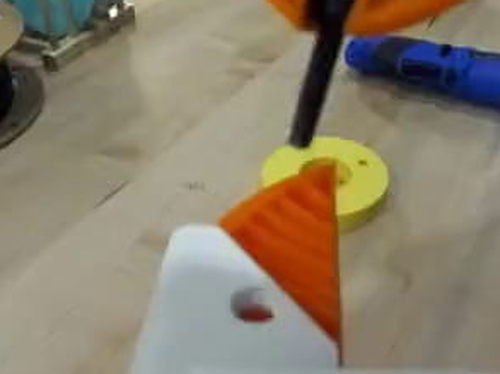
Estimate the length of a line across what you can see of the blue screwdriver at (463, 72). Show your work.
Actual size ≈ 4.6 cm
Opposite edges: (459, 100), (468, 46)
Size in pixels = sqrt((468 - 459)^2 + (100 - 46)^2) = 55 px
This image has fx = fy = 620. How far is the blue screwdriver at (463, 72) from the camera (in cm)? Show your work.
Depth = focal length * actual size / size in pixels = 620 * 4.6 / 55 = 51.9 cm
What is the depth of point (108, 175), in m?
0.447
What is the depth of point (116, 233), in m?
0.401
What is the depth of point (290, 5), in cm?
9.8
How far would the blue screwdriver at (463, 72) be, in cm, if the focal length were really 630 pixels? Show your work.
Depth = focal length * actual size / size in pixels = 630 * 4.6 / 55 = 52.7 cm
